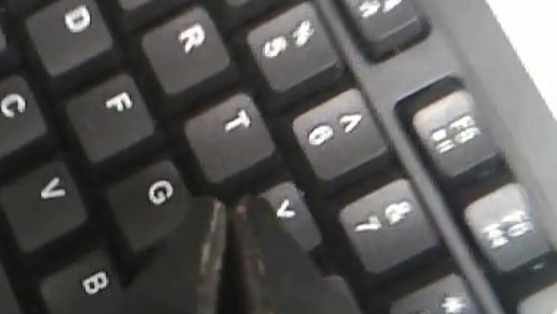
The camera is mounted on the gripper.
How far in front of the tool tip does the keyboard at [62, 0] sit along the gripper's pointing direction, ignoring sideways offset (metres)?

0.042 metres

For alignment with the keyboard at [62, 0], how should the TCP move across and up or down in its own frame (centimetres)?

3.2 centimetres to the left; 3.9 centimetres up

